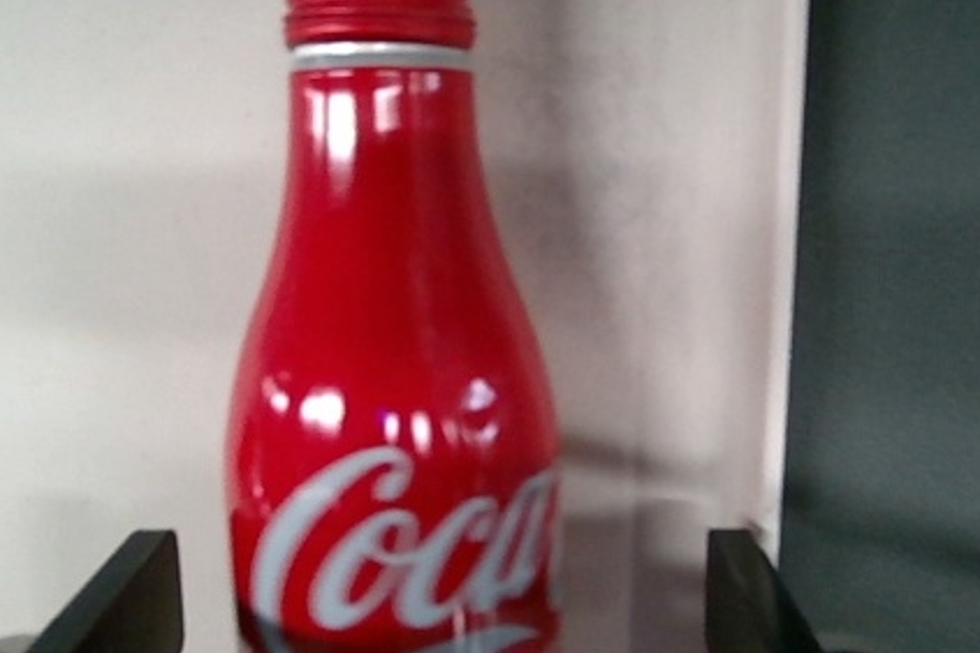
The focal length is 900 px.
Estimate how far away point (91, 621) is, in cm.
11.9
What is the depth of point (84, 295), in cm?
18.6
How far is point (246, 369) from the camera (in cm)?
13.4
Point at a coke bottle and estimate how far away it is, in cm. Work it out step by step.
Position in the image: (390, 429)
Edges: (244, 351), (538, 351)
Apparent span = 538 - 244 = 294 px
Actual span ~ 4.4 cm
Distance = focal length * actual span / apparent span = 900 * 4.4 / 294 = 13.5 cm
